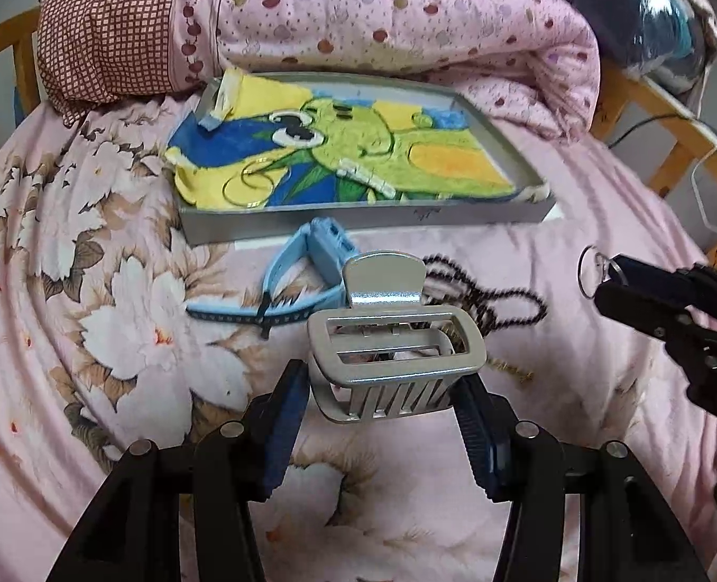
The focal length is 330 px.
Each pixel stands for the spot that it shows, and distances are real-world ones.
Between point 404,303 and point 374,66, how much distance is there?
1.200ft

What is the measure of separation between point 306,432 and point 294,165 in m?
0.226

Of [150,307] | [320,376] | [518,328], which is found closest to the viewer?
[320,376]

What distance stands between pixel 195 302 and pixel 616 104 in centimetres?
77.6

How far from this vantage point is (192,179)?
0.697 ft

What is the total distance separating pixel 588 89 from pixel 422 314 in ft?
1.919

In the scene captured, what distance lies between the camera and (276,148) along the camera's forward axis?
0.946ft

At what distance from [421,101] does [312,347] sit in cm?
42.2

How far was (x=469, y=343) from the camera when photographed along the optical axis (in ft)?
0.338

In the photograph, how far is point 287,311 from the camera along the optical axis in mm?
177

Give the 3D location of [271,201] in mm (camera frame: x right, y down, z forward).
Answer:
(-70, -71, 248)

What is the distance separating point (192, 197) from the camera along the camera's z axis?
19.4 cm

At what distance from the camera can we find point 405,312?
11.7cm

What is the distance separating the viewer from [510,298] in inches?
9.29

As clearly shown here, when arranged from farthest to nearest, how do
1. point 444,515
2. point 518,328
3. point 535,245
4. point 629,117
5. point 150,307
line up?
point 629,117
point 535,245
point 518,328
point 150,307
point 444,515

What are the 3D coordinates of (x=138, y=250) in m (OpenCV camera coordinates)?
(-0.151, -0.027, 0.184)

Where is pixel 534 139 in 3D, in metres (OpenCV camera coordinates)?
(0.288, -0.251, 0.437)

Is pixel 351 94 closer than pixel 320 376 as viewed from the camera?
No

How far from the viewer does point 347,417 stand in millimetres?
108

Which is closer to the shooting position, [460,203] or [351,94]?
[460,203]

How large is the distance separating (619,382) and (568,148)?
0.421m

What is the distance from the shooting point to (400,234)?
0.253m

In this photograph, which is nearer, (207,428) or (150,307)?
(207,428)
